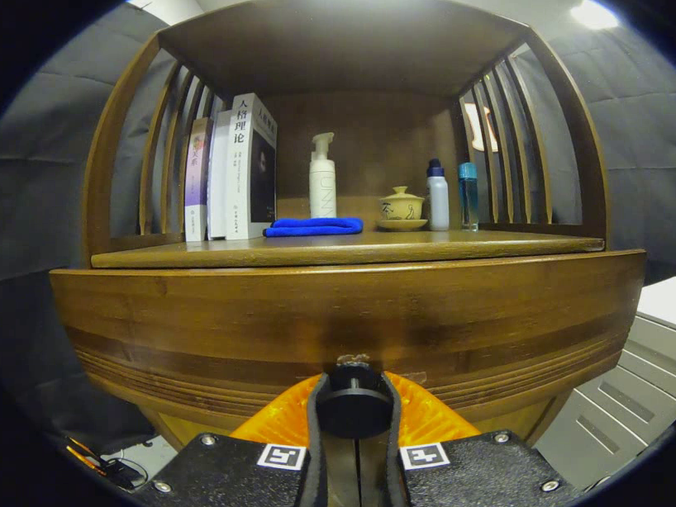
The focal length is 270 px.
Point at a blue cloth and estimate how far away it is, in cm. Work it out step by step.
Location: (313, 227)
Endpoints: (265, 228), (362, 225)
Apparent span = √((362 - 265)² + (228 - 225)²) = 97 px
True span ≈ 14.5 cm
Distance = focal length · true span / apparent span = 270 · 14.5 / 97 = 40.4 cm
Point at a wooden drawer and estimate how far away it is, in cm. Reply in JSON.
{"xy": [346, 310], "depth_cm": 15.0}
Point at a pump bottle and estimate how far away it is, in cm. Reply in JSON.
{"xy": [322, 178], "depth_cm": 42.0}
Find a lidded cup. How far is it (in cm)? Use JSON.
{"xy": [402, 204], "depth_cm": 41.9}
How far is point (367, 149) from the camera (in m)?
0.517
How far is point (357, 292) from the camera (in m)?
0.149
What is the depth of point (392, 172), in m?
0.530
